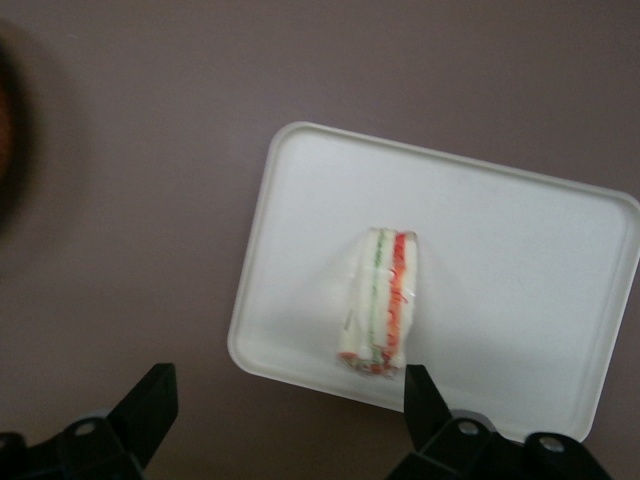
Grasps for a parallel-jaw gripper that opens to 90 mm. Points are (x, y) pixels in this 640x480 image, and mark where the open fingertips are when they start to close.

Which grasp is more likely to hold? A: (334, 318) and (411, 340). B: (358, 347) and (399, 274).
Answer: A

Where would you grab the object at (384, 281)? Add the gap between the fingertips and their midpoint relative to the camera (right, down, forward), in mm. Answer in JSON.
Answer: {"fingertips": [[342, 294], [419, 313]], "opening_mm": 79, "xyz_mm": [58, 59, 388]}

